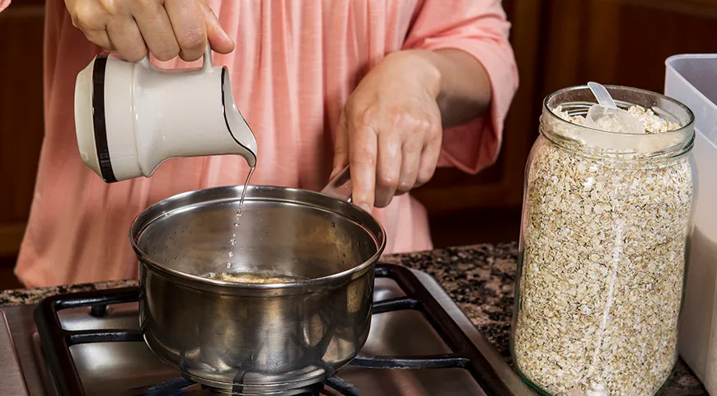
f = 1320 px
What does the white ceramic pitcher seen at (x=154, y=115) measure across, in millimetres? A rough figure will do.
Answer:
around 81mm
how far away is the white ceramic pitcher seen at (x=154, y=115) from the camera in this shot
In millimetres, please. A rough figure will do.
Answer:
around 898mm
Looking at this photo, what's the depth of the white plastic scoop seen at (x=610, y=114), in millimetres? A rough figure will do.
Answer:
around 881mm
